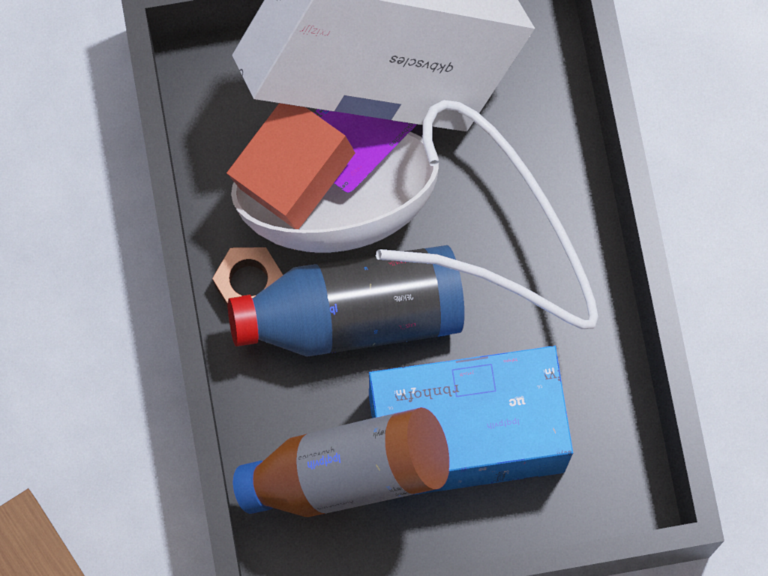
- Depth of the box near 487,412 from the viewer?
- About 172 centimetres
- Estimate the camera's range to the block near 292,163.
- About 174 centimetres
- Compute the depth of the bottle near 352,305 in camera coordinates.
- About 174 centimetres
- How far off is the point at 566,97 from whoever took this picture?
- About 184 centimetres
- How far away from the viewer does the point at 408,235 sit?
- About 182 centimetres
